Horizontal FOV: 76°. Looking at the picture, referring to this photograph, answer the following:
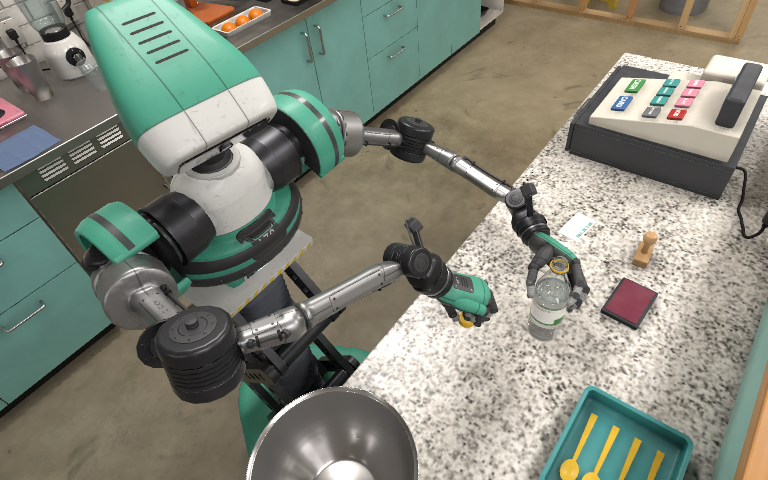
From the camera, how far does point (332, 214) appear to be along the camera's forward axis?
103.83 inches

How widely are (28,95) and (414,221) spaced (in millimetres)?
1897

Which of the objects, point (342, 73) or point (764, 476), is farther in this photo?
point (342, 73)

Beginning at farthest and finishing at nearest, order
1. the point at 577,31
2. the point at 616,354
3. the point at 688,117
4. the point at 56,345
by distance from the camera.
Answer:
the point at 577,31 → the point at 56,345 → the point at 688,117 → the point at 616,354

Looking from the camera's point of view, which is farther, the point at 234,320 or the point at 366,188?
the point at 366,188

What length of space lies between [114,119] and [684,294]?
1.852 meters

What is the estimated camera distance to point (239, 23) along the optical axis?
2.201 meters

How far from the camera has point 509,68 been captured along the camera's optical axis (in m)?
3.525

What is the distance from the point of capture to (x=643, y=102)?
1.275 meters

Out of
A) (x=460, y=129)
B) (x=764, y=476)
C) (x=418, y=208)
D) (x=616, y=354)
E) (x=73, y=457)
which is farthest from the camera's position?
(x=460, y=129)

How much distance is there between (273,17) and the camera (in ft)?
7.414

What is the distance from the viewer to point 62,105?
6.113ft

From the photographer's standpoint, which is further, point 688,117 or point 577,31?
point 577,31

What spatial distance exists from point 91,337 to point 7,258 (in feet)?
1.718

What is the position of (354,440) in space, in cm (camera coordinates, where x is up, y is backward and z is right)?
(-35.1, -86.2, -5.2)

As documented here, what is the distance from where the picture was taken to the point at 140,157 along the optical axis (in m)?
1.983

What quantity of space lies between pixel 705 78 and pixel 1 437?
269.6cm

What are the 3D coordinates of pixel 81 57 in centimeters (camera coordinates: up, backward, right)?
(72.3, -195.3, -119.8)

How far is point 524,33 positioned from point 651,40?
91.0cm

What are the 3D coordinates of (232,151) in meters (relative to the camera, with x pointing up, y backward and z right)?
(0.161, -0.896, -0.275)

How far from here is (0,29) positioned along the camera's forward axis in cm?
195.4

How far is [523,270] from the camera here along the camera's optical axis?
3.666 feet

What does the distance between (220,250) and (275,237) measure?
10.5 centimetres
